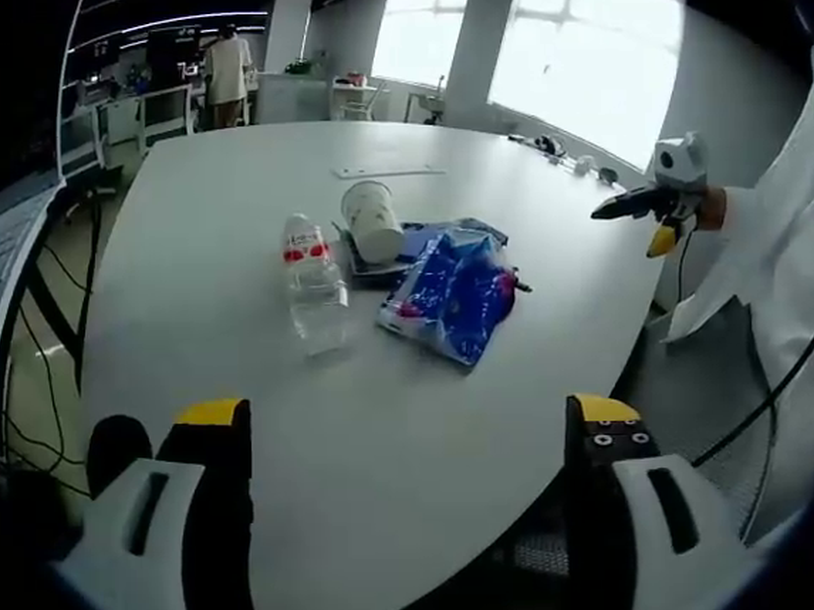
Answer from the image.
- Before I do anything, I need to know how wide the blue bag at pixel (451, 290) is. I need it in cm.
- roughly 11.6 cm
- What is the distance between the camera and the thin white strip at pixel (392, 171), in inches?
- I'd say 25.9 in.
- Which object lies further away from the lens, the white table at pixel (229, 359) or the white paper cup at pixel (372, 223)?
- The white paper cup is deeper.
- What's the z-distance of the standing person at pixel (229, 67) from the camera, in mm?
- Roughly 1780 mm from the viewpoint.
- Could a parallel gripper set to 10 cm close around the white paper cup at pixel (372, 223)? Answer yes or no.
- Yes.
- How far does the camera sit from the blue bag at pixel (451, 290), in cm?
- That's 29.3 cm.
